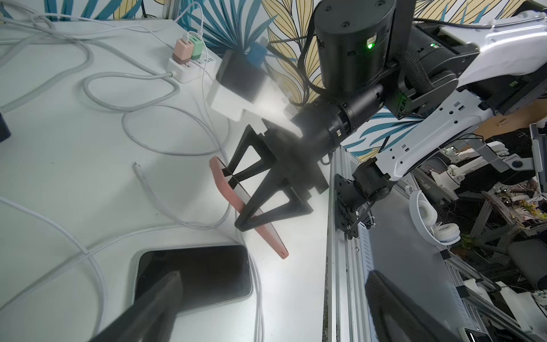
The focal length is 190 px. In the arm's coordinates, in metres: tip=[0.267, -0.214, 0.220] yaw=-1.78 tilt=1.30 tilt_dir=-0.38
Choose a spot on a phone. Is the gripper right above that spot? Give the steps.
Phone: pixel (213, 268)
Where the gripper would land: (181, 335)
Error right in the picture ≈ 0.021 m
Error up in the picture ≈ 0.070 m
Picture right, in the arm's axes = (cos(yaw), sin(yaw)) = (cos(-1.78), sin(-1.78)) = (-0.208, -0.978)
Picture up, in the arm's axes = (-sin(yaw), cos(yaw)) = (0.978, -0.208)
Move = error right * picture right + error up * picture up = 0.021 * (-0.208, -0.978) + 0.070 * (0.978, -0.208) = (0.064, -0.035) m
New position = tip + move = (0.267, -0.214) + (0.064, -0.035) = (0.331, -0.249) m
Distance to move = sqrt(0.064^2 + (-0.035)^2) = 0.073 m
Lined up (within 0.02 m)? 0.073 >= 0.02, so no
